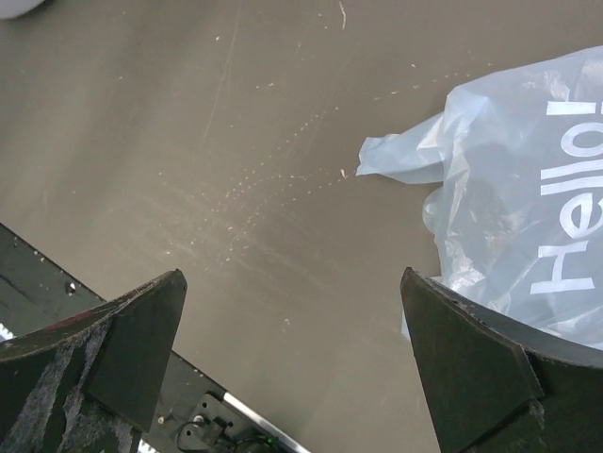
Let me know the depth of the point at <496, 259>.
Approximately 13.5 inches.
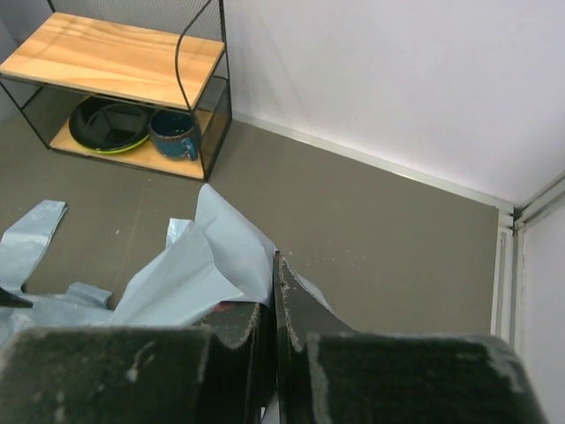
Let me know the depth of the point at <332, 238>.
Approximately 22.4 inches.
